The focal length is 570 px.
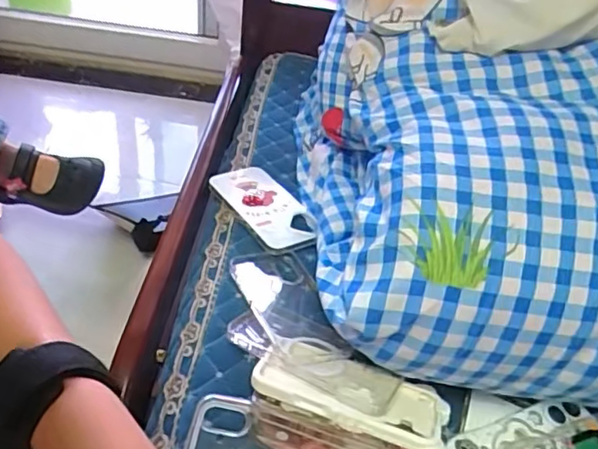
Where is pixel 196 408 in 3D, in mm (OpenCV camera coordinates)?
(-84, 150, 467)

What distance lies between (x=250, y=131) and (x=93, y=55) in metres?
1.042

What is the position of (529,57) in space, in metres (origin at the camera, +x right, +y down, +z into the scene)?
(0.207, -0.152, 0.526)

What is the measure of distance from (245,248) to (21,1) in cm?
170.2

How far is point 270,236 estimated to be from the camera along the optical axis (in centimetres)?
61.0

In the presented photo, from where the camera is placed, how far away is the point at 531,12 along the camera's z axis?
1.706 feet

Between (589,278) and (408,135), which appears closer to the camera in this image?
(589,278)

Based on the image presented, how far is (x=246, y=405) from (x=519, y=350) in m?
0.211

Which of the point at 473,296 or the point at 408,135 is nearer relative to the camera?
the point at 473,296

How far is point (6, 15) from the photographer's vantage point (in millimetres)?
1562

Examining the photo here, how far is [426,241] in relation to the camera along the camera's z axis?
0.399 m

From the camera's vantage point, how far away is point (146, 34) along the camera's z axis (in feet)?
5.239

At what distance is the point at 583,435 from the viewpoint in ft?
1.535

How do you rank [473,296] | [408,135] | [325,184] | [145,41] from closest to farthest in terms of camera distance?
[473,296] < [408,135] < [325,184] < [145,41]

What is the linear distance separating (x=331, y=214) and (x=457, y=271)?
0.636 ft

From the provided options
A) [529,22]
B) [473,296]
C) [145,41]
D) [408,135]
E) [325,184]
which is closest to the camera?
[473,296]

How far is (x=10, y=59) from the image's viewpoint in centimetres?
160.9

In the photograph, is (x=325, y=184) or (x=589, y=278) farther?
(x=325, y=184)

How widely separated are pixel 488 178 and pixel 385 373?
0.190 metres

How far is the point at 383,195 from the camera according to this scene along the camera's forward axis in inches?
17.33

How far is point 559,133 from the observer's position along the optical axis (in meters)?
0.449

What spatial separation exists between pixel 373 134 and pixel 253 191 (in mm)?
200

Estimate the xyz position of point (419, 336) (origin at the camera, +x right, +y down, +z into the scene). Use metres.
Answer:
(0.084, 0.079, 0.409)
